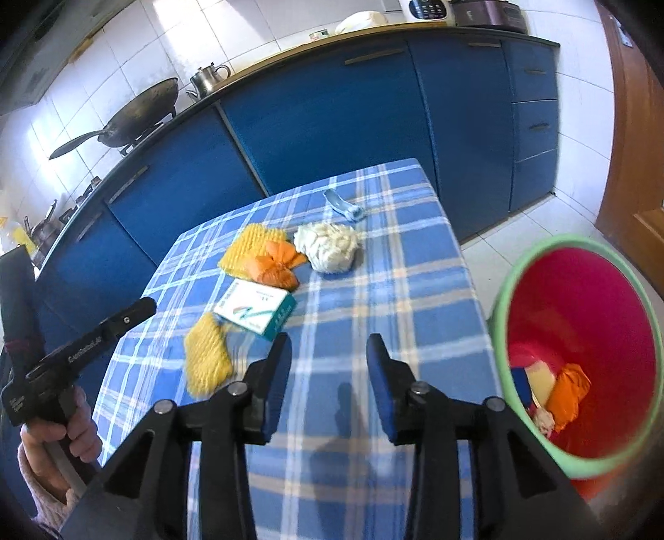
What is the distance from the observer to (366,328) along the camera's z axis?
0.688 feet

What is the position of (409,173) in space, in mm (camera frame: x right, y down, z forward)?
(122, -156, 358)

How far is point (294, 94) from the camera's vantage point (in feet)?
1.46

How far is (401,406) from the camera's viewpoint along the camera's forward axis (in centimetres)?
7.2

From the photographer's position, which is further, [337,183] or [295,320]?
[337,183]

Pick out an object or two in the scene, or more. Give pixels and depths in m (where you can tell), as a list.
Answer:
- yellow foam net [208,362]
- red bucket [504,299]: 0.188 m
- medicine box [257,310]: 0.242 m
- table [394,291]: 0.225 m

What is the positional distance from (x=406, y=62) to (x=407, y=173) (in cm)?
36.9

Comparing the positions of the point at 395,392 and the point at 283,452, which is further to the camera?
the point at 283,452

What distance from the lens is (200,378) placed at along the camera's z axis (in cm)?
21.2

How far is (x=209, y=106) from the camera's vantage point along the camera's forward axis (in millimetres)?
410

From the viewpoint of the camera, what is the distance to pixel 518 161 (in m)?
0.70

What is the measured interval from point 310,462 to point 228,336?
16.2 cm

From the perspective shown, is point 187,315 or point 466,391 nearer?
point 466,391

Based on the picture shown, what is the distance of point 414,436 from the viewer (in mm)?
64

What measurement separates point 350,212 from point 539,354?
397 millimetres

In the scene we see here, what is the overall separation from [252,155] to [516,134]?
878mm

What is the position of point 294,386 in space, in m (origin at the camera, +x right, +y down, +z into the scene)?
(-0.030, 0.092, 0.194)

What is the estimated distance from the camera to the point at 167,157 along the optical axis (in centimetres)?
44.5
